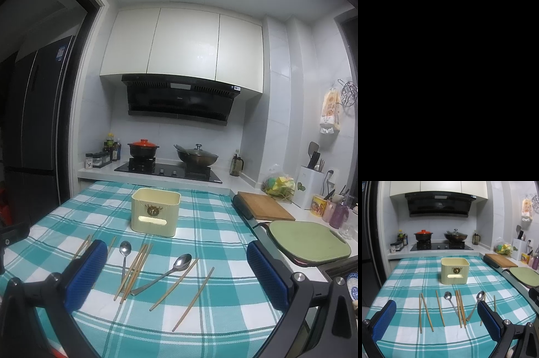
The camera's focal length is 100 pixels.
<question>how far behind the cream box at [454, 271], depth-wise, is the point at [484, 255]?</question>
<answer>Along the optical axis, the point at [484, 255] is offset behind the cream box at [454, 271] by 0.439 meters.</answer>
<question>Tell me the distance between the camera and the checked cloth at [409, 340].</question>
<answer>As far as I can tell, the checked cloth at [409, 340] is 0.237 meters from the camera.</answer>
<question>Measure the cream box at [454, 271] to the checked cloth at [409, 340], straight line.</question>
<answer>As the crow flies, the cream box at [454, 271] to the checked cloth at [409, 340] is 0.407 meters.</answer>
